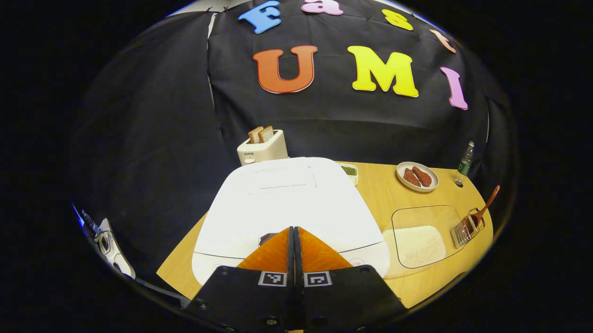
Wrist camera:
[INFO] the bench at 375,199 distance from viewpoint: 0.439 metres.
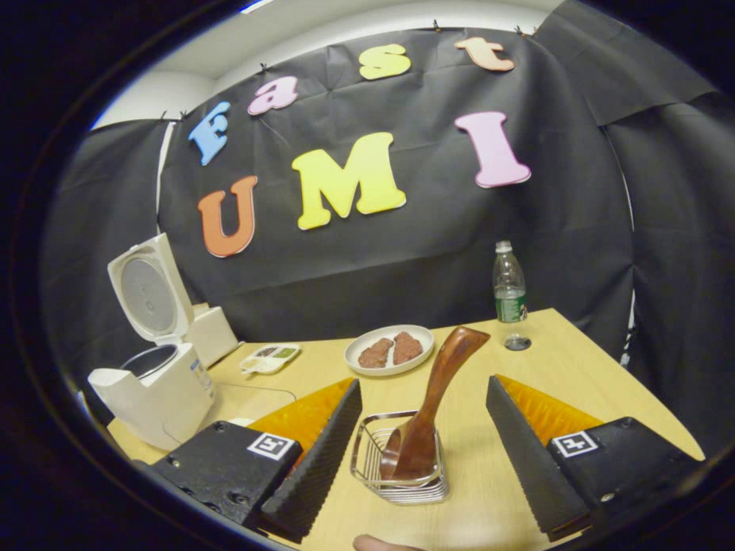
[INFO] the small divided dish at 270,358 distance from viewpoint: 0.656 metres.
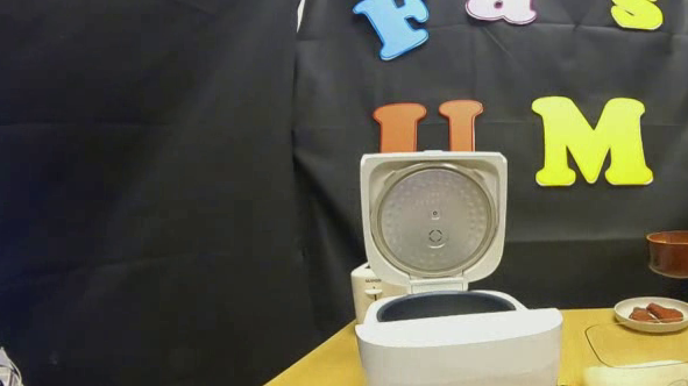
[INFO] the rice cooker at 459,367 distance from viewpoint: 0.299 metres.
